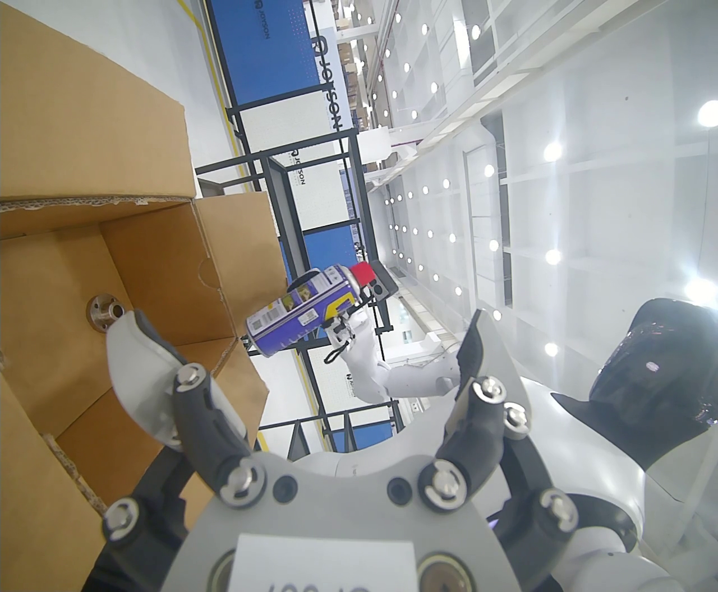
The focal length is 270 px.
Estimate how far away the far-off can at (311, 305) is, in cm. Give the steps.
Real size: about 6.9 cm
Edges: (296, 282), (323, 322)
Size in pixels = sqrt((323 - 296)^2 + (322 - 282)^2) = 48 px
Depth = focal length * real size / size in pixels = 270 * 6.9 / 48 = 38.8 cm
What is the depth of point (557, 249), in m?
4.571
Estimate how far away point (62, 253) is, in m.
0.314
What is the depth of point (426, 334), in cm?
685.9
